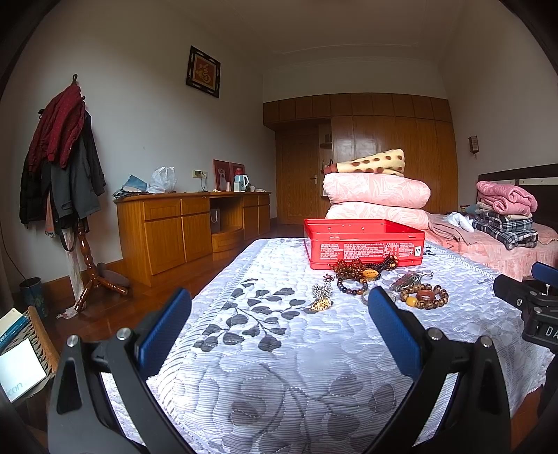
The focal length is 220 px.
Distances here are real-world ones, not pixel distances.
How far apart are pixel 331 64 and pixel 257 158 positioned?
2.490m

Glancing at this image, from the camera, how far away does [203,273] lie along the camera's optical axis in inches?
67.73

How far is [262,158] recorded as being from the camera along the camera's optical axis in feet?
13.113

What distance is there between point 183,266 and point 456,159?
4339 mm

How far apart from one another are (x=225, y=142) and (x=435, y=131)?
3.560m

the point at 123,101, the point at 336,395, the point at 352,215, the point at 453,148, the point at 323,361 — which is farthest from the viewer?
the point at 453,148

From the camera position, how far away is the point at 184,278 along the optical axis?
160.2 centimetres

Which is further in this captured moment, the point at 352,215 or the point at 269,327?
the point at 352,215

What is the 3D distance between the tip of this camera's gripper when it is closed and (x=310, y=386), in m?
0.084

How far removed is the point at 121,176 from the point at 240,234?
1.481 meters

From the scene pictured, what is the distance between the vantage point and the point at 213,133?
2.633 m

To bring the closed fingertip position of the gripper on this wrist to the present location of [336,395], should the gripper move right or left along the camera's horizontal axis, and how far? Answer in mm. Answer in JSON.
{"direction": "right", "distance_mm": 40}

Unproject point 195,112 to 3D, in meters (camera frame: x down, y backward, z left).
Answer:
(-1.464, -2.255, 1.072)

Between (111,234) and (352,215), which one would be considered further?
(111,234)

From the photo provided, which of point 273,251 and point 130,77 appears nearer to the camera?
point 273,251

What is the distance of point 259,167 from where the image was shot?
12.736ft

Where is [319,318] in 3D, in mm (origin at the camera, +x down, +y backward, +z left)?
(100, -225, -44)

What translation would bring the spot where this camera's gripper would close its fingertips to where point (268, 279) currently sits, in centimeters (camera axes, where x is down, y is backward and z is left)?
(4.7, -21.3, 2.1)

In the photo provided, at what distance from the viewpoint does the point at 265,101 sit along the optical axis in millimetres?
3849

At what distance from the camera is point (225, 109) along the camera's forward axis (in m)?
2.794

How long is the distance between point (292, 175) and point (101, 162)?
3.630 metres

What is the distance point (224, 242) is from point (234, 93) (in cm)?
248.9

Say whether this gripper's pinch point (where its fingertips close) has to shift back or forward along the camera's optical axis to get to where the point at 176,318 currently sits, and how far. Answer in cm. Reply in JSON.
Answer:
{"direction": "back", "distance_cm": 4.5}

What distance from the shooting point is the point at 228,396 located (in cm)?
11.7

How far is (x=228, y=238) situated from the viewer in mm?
2246

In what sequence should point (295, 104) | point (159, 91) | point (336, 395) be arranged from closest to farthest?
point (336, 395) → point (159, 91) → point (295, 104)

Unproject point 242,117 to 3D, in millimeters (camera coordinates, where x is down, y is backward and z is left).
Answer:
(-1885, -3233, 652)
